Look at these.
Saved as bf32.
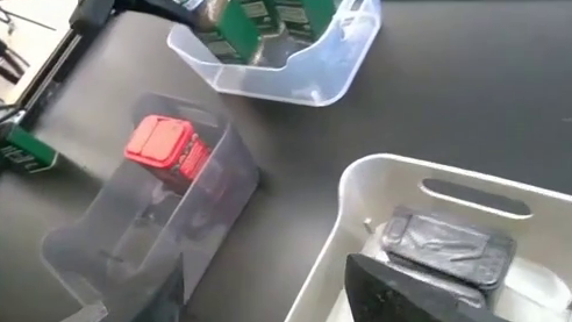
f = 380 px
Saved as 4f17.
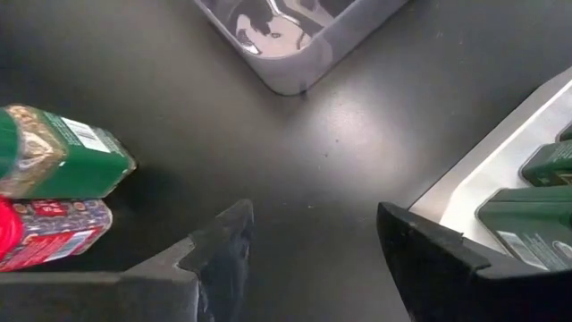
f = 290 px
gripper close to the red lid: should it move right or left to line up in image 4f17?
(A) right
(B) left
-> B
